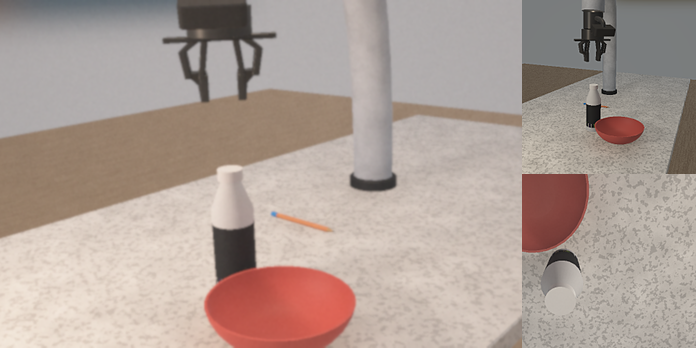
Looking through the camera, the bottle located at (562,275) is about 19.7 cm away.
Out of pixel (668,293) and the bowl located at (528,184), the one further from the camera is pixel (668,293).
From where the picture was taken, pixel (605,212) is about 32.6 cm away.
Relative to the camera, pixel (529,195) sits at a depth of 29.1 cm.
